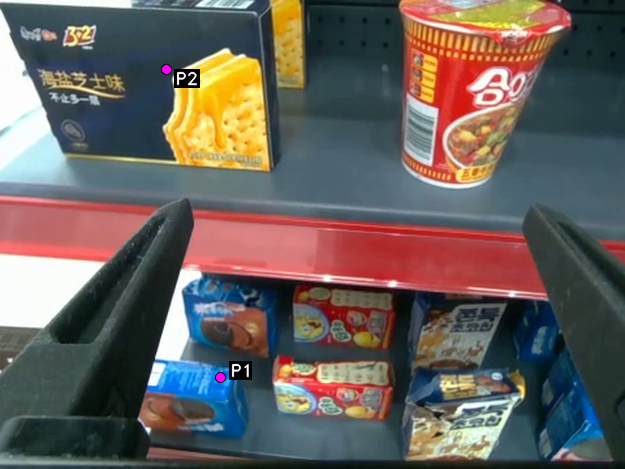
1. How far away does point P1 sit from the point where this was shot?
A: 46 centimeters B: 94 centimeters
A: 46 centimeters
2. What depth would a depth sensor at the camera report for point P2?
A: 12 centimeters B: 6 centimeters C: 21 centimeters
C: 21 centimeters
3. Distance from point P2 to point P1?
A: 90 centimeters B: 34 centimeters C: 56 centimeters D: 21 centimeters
B: 34 centimeters
